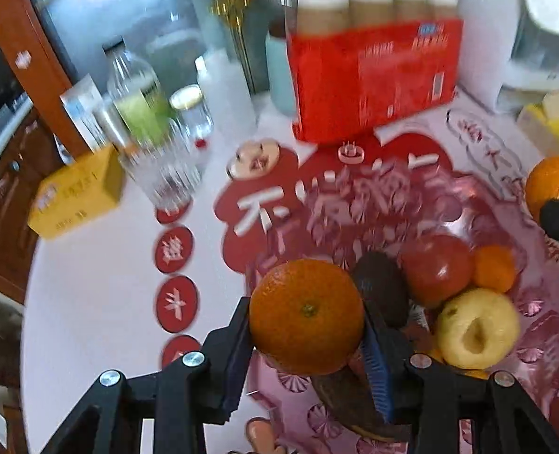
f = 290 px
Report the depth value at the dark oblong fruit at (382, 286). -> 20.4 centimeters
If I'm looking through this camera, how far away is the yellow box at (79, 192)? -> 34.5 centimeters
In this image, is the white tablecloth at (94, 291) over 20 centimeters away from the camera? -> Yep
